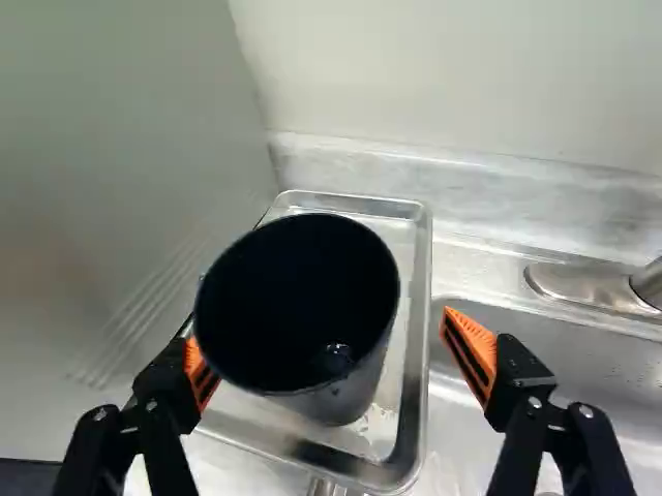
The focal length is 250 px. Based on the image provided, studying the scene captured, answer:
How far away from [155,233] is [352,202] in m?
0.253

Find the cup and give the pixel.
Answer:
(294, 293)

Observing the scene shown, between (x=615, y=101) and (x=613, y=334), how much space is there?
246 mm

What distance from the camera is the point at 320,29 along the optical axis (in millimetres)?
270

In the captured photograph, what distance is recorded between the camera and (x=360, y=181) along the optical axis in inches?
14.37

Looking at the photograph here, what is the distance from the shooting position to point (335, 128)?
34.8 centimetres

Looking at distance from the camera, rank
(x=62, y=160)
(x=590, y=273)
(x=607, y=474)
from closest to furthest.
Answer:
(x=607, y=474)
(x=62, y=160)
(x=590, y=273)

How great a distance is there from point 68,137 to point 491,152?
0.396m

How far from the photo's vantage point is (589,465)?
82 mm

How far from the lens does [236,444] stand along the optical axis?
0.635ft

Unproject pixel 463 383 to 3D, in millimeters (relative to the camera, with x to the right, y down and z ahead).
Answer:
(116, 119, 234)

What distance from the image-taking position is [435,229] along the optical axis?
0.366 m

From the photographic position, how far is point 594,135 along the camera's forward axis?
0.268 meters

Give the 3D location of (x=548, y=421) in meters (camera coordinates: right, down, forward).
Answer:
(0.084, 0.066, 0.099)

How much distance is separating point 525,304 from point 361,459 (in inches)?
9.54

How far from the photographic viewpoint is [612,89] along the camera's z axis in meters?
0.234

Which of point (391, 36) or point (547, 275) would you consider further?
point (547, 275)

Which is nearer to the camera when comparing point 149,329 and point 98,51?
point 98,51
